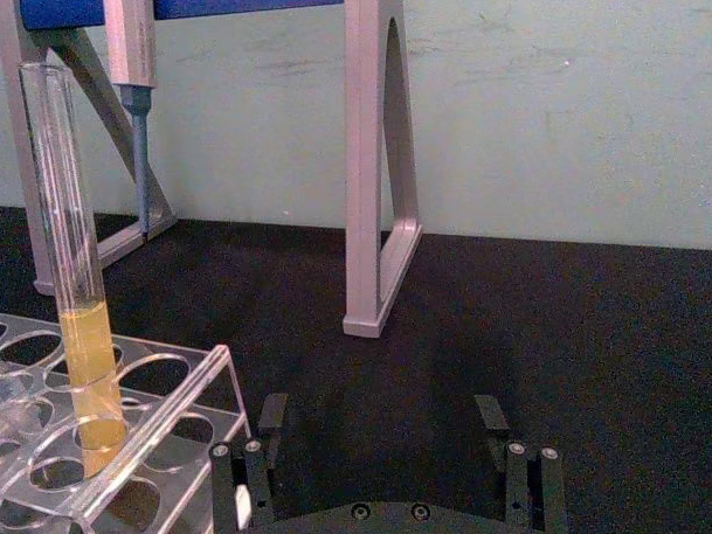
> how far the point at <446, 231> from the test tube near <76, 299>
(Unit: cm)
about 33 centimetres
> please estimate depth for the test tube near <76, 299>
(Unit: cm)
about 19 centimetres
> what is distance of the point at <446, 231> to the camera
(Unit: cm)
about 45 centimetres
